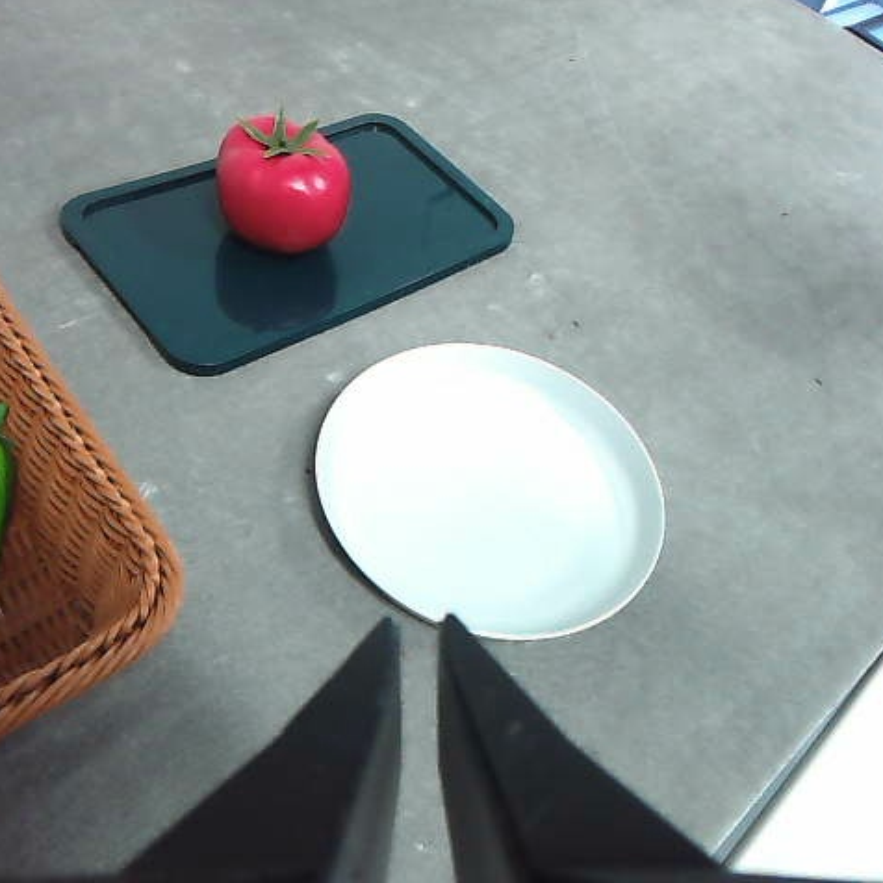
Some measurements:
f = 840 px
Distance, the empty white plate at (488, 486) to the glossy red tomato at (282, 180)? [mm] 216 millimetres
Exceeds 100 millimetres in width: the glossy red tomato at (282, 180)? no
How far is the dark tray at (407, 217) from me, looking through this camera? [mm] 590 millimetres
